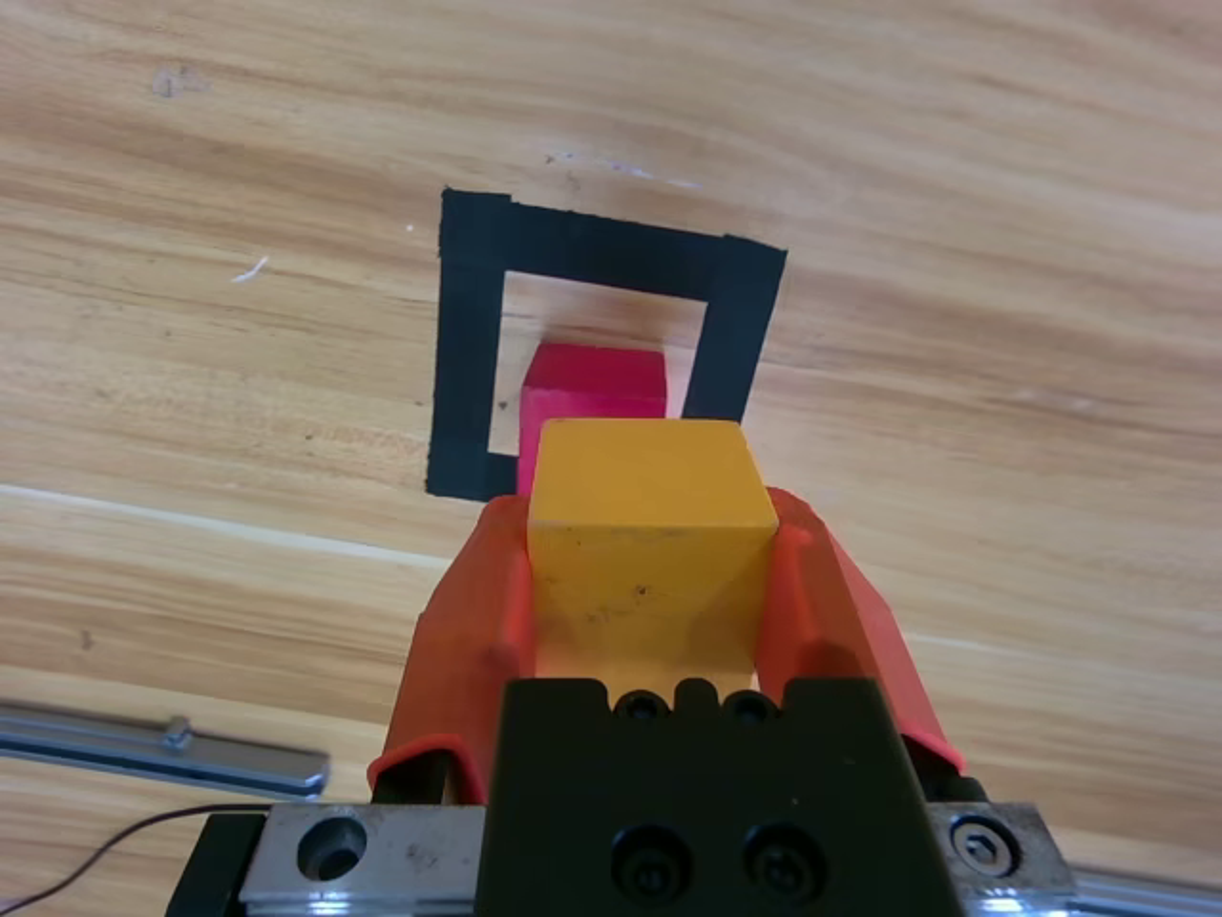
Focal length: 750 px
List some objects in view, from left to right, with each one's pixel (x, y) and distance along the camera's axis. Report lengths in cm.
1. metal rail: [172, 751]; 31.7 cm
2. black tape square: [485, 237]; 22.3 cm
3. red cube: [562, 381]; 20.7 cm

